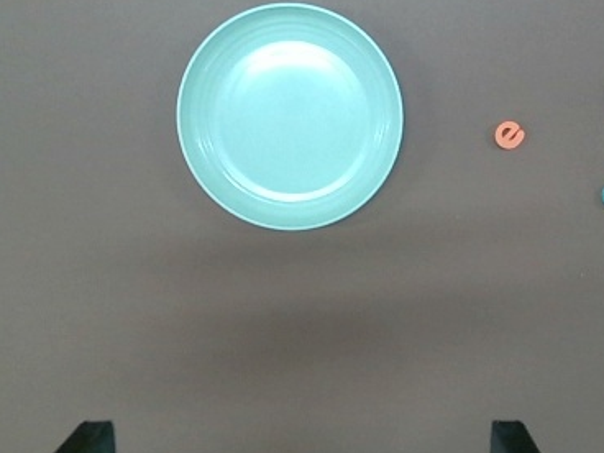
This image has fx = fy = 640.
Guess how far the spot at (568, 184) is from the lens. About 57.7 cm from the camera.
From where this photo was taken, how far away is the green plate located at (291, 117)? Depth: 57.0 cm.
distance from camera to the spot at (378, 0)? 55.0 cm or so.
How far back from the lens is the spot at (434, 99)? The spot at (434, 99) sits about 56.7 cm away.
